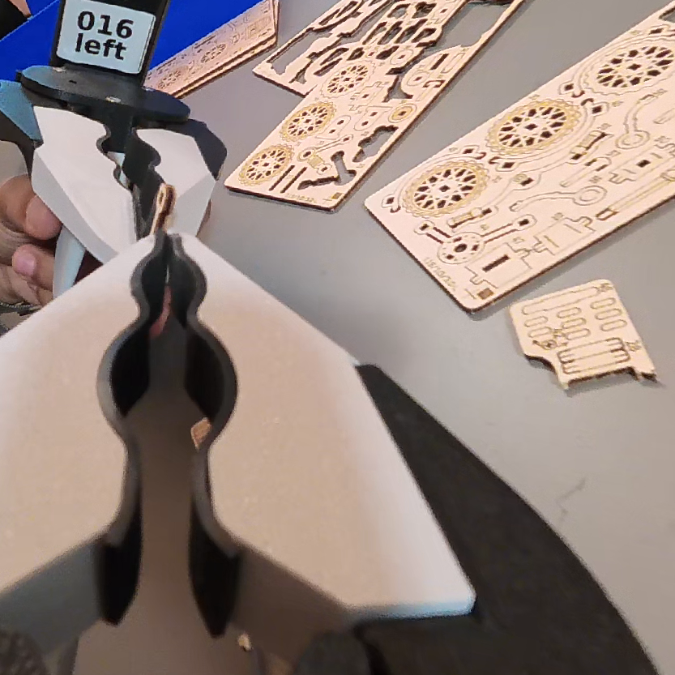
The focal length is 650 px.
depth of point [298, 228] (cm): 31
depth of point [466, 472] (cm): 9
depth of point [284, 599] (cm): 7
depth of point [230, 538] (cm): 7
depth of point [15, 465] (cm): 7
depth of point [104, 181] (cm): 18
